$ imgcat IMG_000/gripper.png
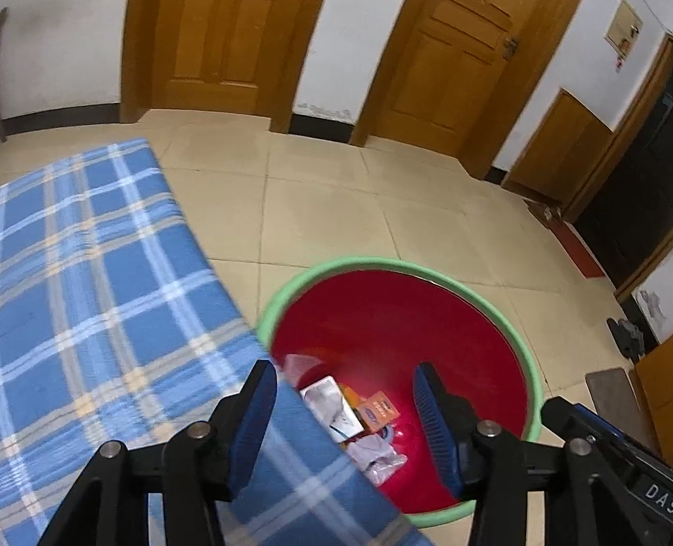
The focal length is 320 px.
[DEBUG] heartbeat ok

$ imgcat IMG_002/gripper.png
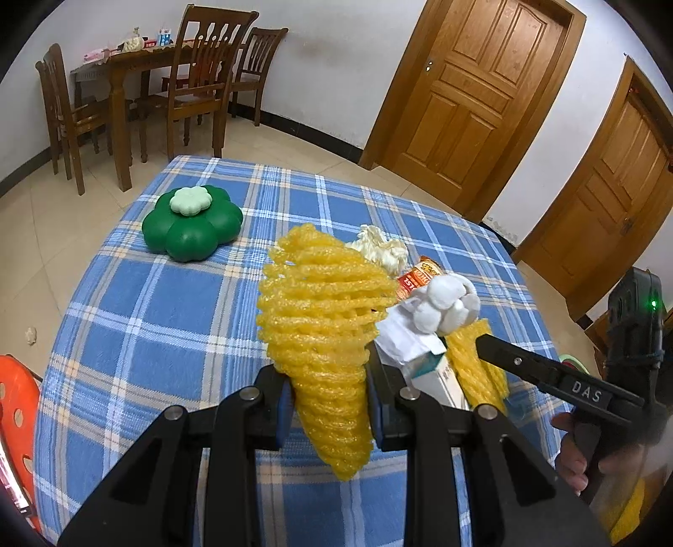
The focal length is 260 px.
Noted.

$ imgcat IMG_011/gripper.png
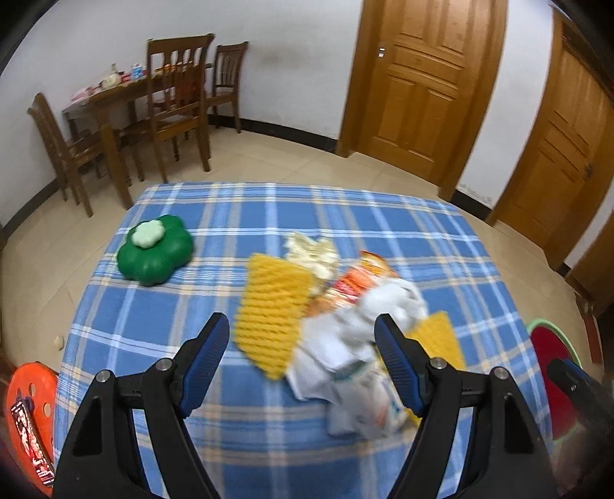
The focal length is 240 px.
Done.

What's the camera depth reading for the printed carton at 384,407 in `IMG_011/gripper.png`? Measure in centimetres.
11.8 centimetres
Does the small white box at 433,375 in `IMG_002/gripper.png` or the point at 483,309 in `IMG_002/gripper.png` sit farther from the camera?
the point at 483,309 in `IMG_002/gripper.png`
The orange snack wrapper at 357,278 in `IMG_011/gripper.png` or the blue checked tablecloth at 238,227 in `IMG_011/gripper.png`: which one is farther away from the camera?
the blue checked tablecloth
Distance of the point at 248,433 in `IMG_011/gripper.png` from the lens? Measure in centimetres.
13.4 centimetres
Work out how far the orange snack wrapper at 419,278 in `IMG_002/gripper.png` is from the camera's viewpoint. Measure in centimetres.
23.1 centimetres
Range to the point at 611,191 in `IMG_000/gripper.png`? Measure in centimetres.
180.8 centimetres
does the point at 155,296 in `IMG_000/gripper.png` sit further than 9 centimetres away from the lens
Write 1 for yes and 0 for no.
1
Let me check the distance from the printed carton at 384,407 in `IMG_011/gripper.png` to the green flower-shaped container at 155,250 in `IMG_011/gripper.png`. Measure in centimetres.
24.2 centimetres
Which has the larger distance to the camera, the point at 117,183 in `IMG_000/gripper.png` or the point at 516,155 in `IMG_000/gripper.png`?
the point at 516,155 in `IMG_000/gripper.png`
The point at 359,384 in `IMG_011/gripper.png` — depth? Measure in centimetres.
12.1 centimetres
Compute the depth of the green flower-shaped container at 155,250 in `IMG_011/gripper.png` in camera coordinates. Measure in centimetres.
20.8 centimetres
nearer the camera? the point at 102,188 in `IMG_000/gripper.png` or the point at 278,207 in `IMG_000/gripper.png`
the point at 102,188 in `IMG_000/gripper.png`
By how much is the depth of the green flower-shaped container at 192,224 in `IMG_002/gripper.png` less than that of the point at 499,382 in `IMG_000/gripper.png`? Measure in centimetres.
8.9 centimetres
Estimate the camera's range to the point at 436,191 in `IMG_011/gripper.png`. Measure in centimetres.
162.1 centimetres
